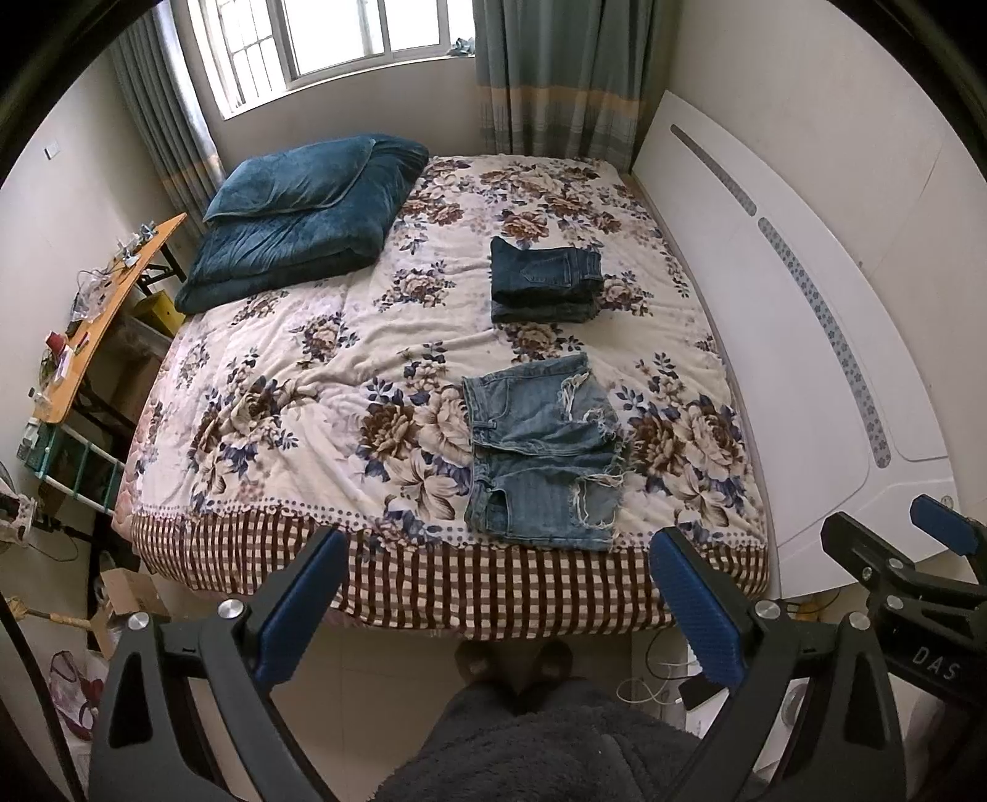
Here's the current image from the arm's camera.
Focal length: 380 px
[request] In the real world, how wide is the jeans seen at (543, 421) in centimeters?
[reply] 30.6
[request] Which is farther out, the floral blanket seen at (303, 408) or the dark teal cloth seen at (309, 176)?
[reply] dark teal cloth
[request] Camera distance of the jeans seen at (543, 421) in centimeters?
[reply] 81.7
